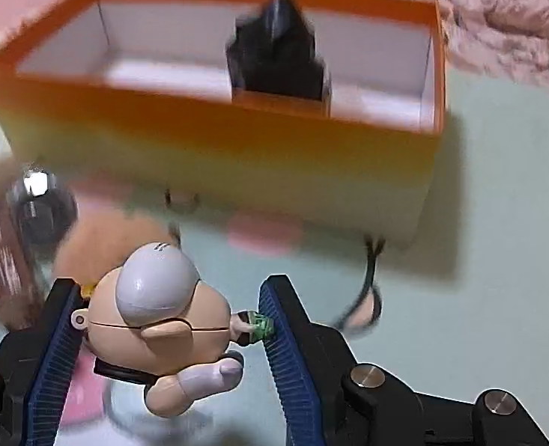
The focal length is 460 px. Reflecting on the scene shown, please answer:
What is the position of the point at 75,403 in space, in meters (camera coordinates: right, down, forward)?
(-0.074, 0.073, 0.159)

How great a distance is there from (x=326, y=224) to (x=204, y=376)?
127mm

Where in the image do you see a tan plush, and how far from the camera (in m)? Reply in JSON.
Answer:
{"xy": [111, 242], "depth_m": 0.170}

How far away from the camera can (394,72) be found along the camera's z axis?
27.7 cm

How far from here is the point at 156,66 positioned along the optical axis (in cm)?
32.0

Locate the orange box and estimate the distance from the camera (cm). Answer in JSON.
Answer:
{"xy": [216, 141], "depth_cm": 19.5}

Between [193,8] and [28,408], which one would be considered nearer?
[28,408]

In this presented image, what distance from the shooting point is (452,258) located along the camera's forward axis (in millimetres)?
205

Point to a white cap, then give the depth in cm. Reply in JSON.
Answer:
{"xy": [157, 283], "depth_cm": 10.0}

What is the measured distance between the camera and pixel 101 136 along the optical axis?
214 mm

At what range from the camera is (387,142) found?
17.1 cm

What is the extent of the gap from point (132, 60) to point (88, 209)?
0.503 ft

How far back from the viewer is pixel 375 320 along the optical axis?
0.186 meters

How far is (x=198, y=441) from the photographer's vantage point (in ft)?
0.502

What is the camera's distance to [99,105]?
0.645 ft

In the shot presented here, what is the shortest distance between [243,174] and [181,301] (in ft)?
0.373

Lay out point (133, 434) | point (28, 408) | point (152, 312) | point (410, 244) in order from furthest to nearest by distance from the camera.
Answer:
point (410, 244), point (133, 434), point (152, 312), point (28, 408)

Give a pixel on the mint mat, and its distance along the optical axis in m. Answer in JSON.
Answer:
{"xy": [508, 335], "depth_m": 0.177}

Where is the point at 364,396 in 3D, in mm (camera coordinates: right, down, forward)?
(18, 32, 81)

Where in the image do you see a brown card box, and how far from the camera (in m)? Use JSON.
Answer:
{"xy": [7, 268], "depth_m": 0.153}

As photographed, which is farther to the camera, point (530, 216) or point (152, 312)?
point (530, 216)

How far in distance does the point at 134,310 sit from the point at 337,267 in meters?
0.121
